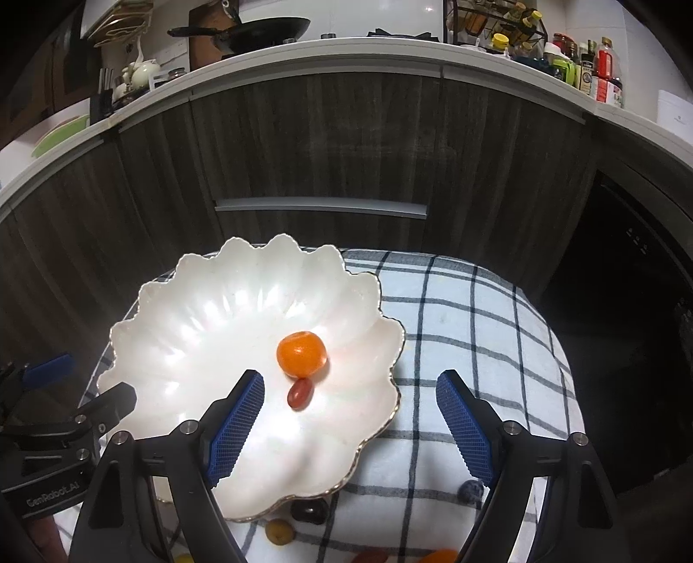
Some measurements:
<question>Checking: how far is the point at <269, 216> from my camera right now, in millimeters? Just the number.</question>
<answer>679</answer>
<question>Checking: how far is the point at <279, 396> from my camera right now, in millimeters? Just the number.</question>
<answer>227</answer>
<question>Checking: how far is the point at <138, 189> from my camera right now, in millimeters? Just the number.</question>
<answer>646</answer>
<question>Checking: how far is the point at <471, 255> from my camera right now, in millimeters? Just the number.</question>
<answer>664</answer>
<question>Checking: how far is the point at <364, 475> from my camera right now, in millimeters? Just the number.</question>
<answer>183</answer>
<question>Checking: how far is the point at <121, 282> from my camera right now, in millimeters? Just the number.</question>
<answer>689</answer>
